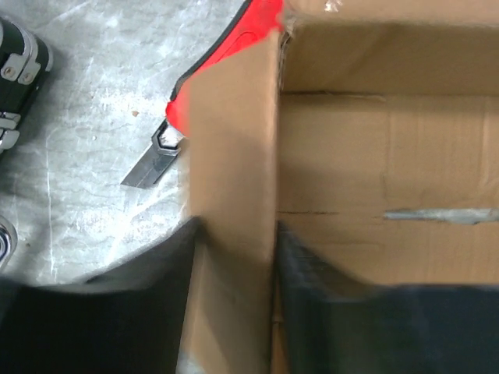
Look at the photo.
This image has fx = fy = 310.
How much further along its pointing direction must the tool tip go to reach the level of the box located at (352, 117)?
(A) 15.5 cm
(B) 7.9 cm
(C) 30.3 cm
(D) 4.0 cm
B
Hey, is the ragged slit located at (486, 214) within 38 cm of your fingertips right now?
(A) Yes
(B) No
A
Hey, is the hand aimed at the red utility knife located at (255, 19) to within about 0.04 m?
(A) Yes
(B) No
B
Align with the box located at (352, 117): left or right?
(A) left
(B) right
B
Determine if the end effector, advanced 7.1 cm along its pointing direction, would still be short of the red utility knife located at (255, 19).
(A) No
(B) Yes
B
